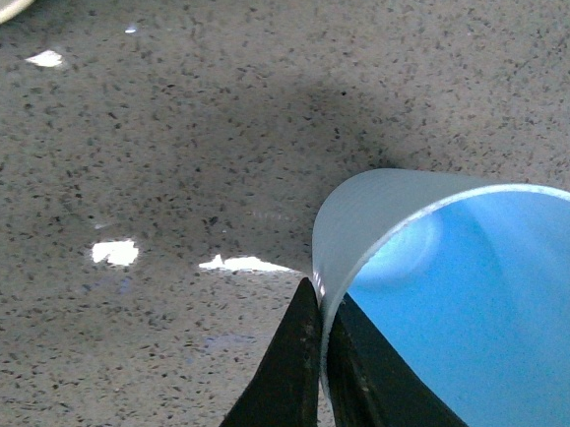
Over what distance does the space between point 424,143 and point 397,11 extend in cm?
5.7

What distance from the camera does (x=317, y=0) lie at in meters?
0.16

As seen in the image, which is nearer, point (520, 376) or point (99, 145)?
point (520, 376)

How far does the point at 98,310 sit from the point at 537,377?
155 mm

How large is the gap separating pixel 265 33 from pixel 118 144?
0.07 metres

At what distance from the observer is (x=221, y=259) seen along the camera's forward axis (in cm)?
16.7

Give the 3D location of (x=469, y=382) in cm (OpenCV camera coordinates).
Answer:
(5.7, 5.3, 12.1)

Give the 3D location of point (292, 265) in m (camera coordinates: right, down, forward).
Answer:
(0.003, 0.023, 0.176)

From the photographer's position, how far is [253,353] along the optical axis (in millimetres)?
178

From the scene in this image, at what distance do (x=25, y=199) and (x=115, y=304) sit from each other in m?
0.05

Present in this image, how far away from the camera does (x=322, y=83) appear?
16.6cm

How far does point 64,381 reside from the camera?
0.518ft

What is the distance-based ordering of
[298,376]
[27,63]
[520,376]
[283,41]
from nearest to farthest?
[298,376]
[520,376]
[27,63]
[283,41]

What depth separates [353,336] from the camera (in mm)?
76

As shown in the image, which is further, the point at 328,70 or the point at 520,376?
the point at 328,70

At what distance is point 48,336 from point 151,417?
57mm

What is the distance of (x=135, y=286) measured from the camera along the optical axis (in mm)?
159

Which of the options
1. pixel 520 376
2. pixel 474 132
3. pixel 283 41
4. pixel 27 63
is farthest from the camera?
pixel 474 132

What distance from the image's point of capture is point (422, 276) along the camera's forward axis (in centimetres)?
17.2

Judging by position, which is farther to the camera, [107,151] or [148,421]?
[148,421]

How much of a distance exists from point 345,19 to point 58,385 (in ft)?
0.63

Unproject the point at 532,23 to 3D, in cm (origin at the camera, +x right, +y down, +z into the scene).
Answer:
(11.5, -8.9, 18.5)

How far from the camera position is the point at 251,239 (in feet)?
0.55
